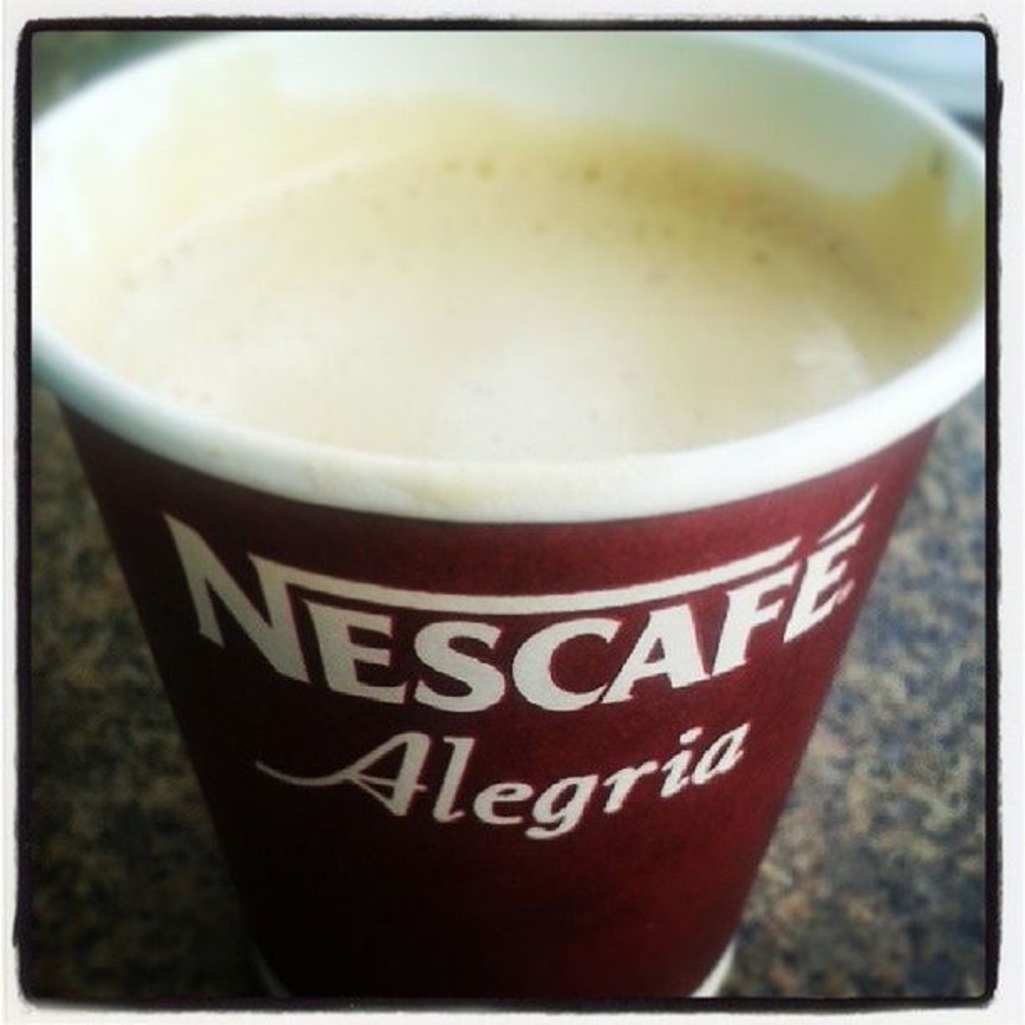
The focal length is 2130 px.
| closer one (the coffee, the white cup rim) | The white cup rim. |
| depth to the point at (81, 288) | 8.0 inches. |
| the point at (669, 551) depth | 6.5 inches. |
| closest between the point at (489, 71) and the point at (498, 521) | The point at (498, 521). |
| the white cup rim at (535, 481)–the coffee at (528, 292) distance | 2.3 inches. |
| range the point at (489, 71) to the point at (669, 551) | 3.1 inches. |
